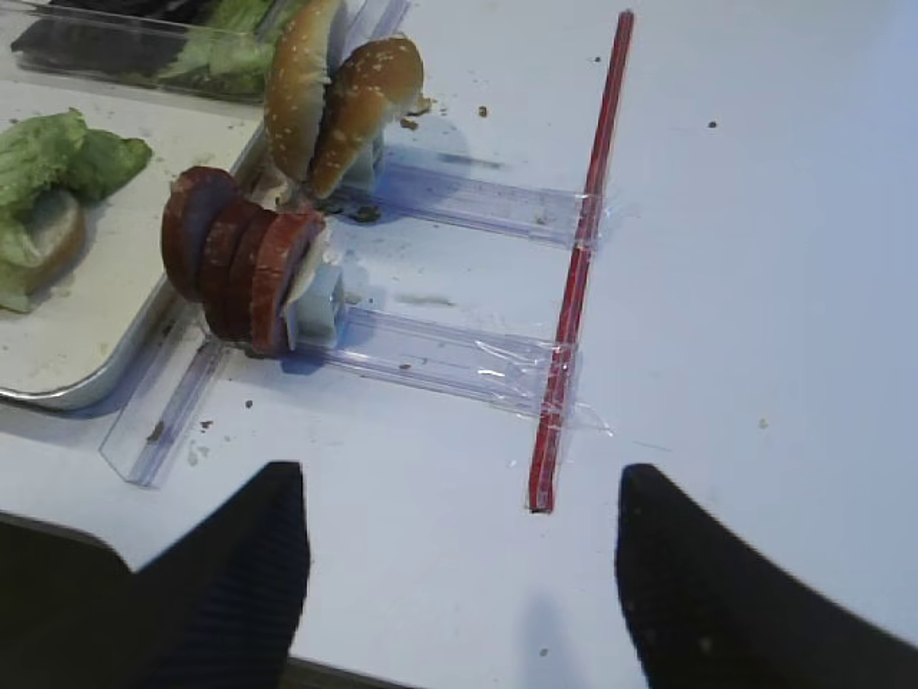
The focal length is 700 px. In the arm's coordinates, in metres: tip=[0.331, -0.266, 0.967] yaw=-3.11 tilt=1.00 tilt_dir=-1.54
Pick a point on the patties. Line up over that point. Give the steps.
Patties: pixel (237, 274)
Spot straight below the gripper: (459, 688)
Gap right in the picture ≈ -0.095 m
Gap up in the picture ≈ 0.148 m
Picture right, in the arm's axes = (cos(yaw), sin(yaw)) = (cos(-3.11), sin(-3.11)) = (-1.000, -0.032)
Picture up, in the arm's axes = (-sin(yaw), cos(yaw)) = (0.032, -1.000)
Move = gap right × picture right + gap up × picture up = -0.095 × (-1.000, -0.032) + 0.148 × (0.032, -1.000) = (0.100, -0.145) m
New position = tip + move = (0.331, -0.266) + (0.100, -0.145) = (0.431, -0.411) m
Distance to move = √(0.100² + (-0.145)²) = 0.176 m
Lined up to begin with (within 0.02 m)? 0.176 ≥ 0.02, so no
